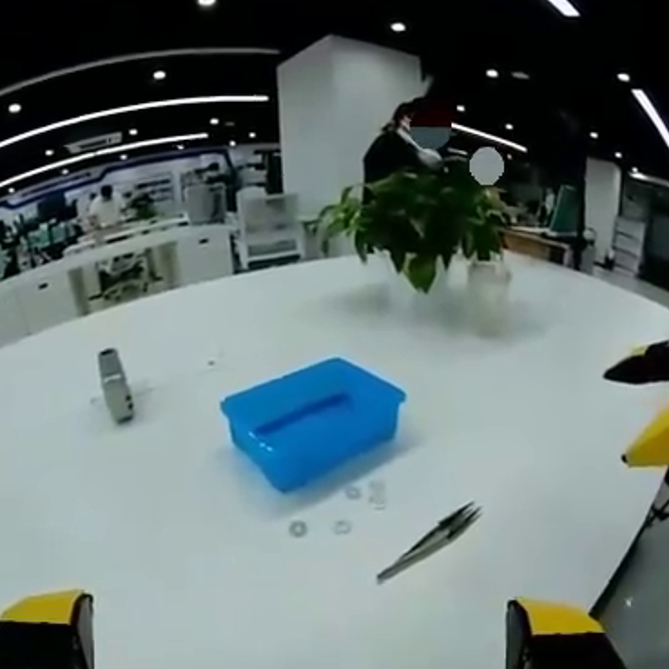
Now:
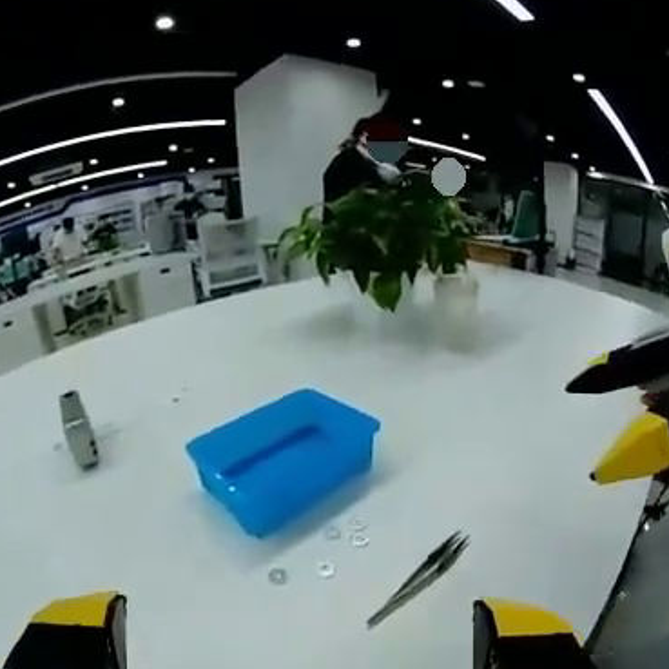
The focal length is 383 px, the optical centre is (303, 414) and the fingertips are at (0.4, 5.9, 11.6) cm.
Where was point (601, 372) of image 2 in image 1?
[638, 363]
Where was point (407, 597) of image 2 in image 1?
[417, 558]
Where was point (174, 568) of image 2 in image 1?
[201, 518]
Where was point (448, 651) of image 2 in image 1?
[452, 614]
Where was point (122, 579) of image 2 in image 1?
[149, 527]
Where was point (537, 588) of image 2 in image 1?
[545, 567]
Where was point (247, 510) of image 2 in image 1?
[275, 466]
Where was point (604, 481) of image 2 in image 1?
[634, 464]
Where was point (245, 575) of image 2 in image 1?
[268, 527]
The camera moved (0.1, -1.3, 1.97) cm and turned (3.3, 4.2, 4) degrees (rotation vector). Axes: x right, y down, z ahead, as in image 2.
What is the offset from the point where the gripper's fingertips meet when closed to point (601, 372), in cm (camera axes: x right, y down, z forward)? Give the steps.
Match in image 1: (638, 363)
Lens distortion: too large to triangulate
Depth: about 22.5 cm
Right of the camera: about 22.6 cm
Down from the camera: about -3.2 cm
Offset = (right, down, depth) - fingertips = (22.6, -3.2, 22.5) - (0.4, 5.9, 11.6) = (22.2, -9.1, 10.9) cm
Between the fingers? no
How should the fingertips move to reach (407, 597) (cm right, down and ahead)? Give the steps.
Match in image 1: (417, 558)
Lens distortion: too large to triangulate
Depth: about 26.3 cm
Right of the camera: about 8.0 cm
Down from the camera: about 14.1 cm
Offset = (right, down, depth) - fingertips = (8.0, 14.1, 26.3) - (0.4, 5.9, 11.6) = (7.6, 8.2, 14.7) cm
Between the fingers? no
